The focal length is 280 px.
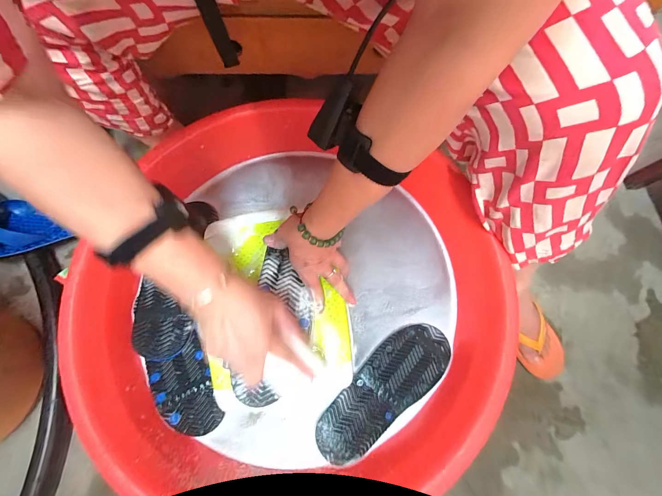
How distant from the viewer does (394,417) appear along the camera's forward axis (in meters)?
0.44

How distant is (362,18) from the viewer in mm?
337

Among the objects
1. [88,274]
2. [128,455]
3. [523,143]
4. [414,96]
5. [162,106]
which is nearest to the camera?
[414,96]

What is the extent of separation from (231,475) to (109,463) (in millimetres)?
151

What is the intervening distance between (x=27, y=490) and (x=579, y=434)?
1.02 meters

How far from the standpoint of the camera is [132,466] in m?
0.35

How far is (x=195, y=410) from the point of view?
1.392ft

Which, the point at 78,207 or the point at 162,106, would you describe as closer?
the point at 78,207

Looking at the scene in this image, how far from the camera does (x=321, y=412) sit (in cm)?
43.8

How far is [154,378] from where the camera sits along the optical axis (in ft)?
1.41

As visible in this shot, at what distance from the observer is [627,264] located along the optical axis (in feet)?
2.34

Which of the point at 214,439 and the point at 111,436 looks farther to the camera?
the point at 214,439

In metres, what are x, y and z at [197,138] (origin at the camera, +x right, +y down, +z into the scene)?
(-0.232, -0.191, 0.489)

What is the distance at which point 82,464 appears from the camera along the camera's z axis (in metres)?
0.51

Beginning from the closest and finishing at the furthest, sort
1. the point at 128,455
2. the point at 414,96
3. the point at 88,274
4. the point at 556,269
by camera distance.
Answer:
the point at 414,96 → the point at 128,455 → the point at 88,274 → the point at 556,269

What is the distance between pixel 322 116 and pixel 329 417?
1.386ft

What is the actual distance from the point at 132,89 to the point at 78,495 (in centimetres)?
69.4

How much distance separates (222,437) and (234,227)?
1.039ft

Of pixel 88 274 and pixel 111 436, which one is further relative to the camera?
pixel 88 274

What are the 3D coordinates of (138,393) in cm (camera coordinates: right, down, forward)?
(-28.5, 21.5, 41.7)

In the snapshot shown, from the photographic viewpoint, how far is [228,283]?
29.8 cm

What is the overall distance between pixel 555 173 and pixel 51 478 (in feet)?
2.91

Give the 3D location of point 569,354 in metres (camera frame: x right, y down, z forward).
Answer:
(0.526, 0.235, 0.620)
